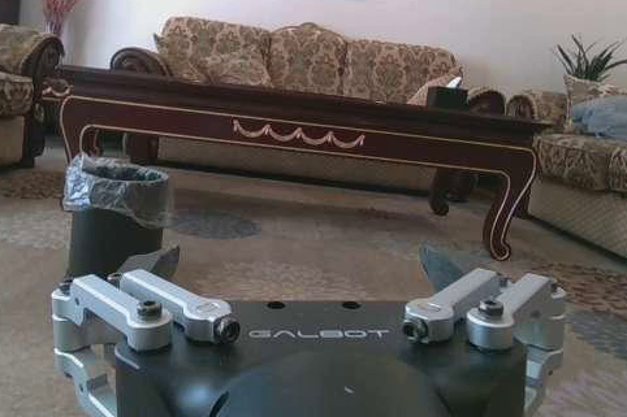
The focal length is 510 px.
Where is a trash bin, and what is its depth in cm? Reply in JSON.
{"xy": [119, 200], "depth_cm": 110.7}
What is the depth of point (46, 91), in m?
2.999
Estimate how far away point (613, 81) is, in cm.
377.4
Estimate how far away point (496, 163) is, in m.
1.764
